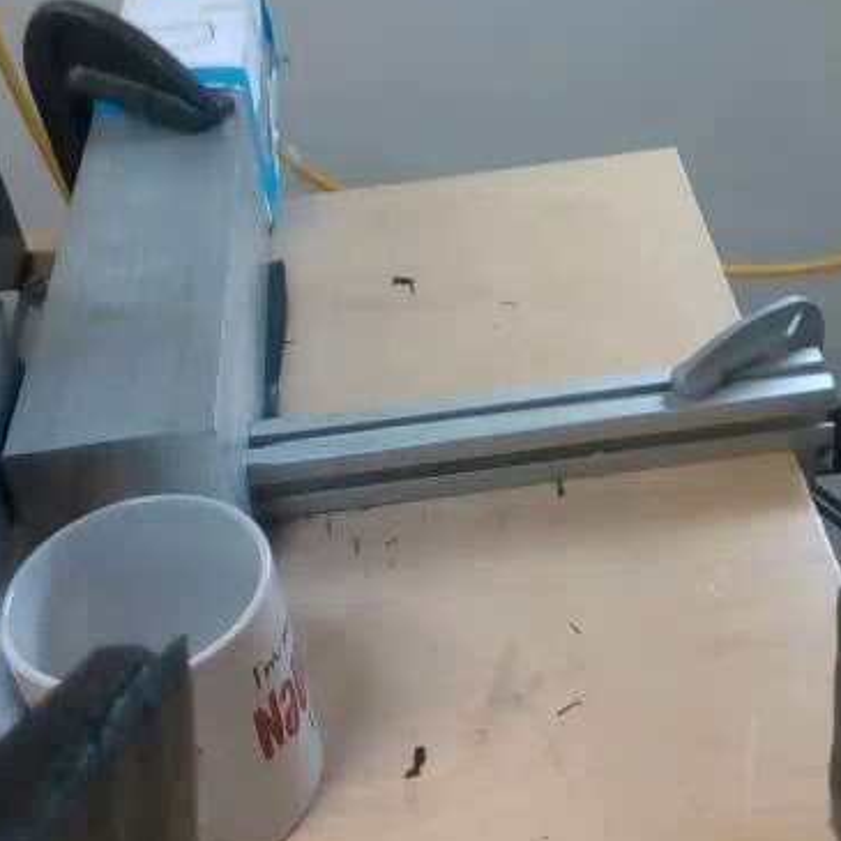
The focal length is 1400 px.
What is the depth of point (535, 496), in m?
0.573
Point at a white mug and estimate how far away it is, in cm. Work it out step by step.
Position in the image: (150, 570)
Edges: (56, 534), (319, 772)
Span in the image = √((319 − 56)² + (772 − 534)²) = 355 px
True span ≈ 11.6 cm
Depth = focal length × true span ÷ span in the image = 1400 × 11.6 ÷ 355 = 45.7 cm
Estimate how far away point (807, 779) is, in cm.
45.2
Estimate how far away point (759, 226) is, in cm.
136.9
